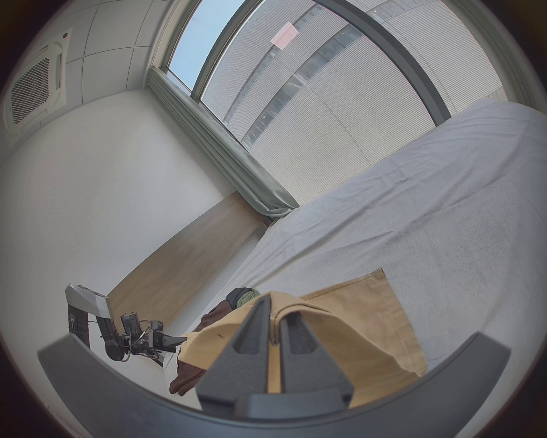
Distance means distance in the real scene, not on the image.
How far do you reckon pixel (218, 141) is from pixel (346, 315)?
Straight line: 57 in.

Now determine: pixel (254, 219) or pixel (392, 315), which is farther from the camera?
Pixel (254, 219) is more distant.

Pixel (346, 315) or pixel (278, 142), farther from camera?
Farther: pixel (278, 142)

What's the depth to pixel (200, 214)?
Around 45 in.

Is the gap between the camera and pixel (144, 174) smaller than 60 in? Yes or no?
Yes.

